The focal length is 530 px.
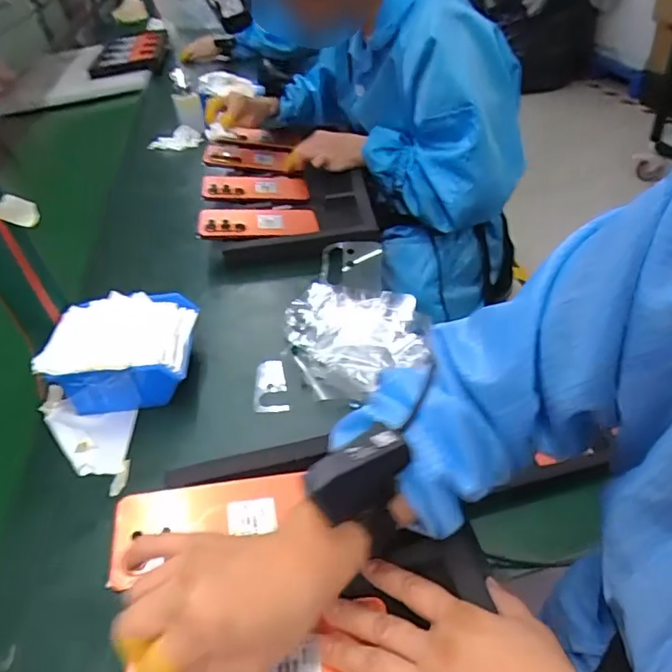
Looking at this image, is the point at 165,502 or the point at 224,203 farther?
the point at 224,203

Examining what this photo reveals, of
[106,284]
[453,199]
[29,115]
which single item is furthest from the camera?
[29,115]

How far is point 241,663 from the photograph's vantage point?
0.968 feet

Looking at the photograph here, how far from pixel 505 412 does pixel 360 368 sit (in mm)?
238

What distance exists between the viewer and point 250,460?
1.499 feet

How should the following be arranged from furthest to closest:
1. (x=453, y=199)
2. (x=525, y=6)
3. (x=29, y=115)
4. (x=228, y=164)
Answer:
(x=525, y=6) → (x=29, y=115) → (x=228, y=164) → (x=453, y=199)

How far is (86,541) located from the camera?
1.460 ft

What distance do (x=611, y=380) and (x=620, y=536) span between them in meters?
0.091

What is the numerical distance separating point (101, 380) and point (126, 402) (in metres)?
0.040

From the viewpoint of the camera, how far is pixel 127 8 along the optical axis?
2088mm

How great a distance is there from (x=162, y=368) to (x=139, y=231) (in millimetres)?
458

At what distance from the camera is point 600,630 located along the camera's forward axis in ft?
1.368

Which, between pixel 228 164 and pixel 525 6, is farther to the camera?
pixel 525 6

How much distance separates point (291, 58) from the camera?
1.577 m

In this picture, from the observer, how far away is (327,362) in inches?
22.66

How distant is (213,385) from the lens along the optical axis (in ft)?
1.928

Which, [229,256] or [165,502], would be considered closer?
[165,502]

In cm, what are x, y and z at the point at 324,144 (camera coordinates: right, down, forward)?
(-1.8, -30.9, 86.0)

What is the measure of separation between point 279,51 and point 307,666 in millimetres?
1595

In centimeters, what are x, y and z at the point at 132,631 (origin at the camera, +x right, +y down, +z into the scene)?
(-11.3, 16.4, 29.7)

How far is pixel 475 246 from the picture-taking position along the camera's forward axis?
95.8cm

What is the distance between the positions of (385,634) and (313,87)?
99.9 cm

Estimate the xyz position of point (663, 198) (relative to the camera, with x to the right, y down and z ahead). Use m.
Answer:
(0.152, -0.064, 0.249)
